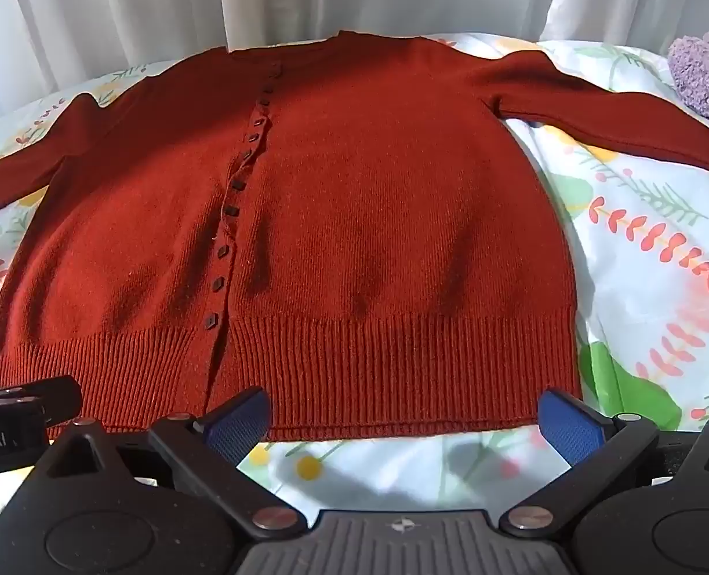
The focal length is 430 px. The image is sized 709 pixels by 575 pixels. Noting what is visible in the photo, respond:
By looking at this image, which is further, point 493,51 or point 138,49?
point 138,49

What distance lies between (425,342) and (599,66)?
47.4 cm

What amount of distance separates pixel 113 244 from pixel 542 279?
0.348m

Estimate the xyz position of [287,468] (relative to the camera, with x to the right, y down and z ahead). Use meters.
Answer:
(-0.039, 0.101, 0.228)

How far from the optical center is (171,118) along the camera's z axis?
1.503 feet

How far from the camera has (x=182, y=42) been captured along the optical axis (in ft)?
1.959

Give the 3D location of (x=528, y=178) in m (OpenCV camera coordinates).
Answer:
(0.151, -0.097, 0.352)

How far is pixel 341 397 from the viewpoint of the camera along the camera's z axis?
0.823 feet

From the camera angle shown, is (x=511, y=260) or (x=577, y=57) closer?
(x=511, y=260)

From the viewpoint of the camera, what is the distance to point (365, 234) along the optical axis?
1.066 ft

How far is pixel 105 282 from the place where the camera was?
30.8 cm

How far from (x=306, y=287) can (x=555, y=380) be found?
0.175 meters

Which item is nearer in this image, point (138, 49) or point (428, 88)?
point (428, 88)

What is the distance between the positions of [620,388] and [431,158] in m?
0.252

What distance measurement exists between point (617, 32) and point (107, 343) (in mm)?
844

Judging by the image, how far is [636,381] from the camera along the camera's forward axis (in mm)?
239

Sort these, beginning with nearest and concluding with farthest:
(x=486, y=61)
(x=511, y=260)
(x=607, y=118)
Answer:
(x=511, y=260)
(x=607, y=118)
(x=486, y=61)

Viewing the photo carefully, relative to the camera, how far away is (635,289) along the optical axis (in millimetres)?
280

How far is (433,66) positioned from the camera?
484 millimetres

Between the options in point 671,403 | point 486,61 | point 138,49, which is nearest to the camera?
point 671,403

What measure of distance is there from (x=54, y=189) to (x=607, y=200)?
53.6 cm

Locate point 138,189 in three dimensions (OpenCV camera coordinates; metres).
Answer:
(-0.213, -0.095, 0.380)

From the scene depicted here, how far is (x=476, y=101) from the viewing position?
0.433 m
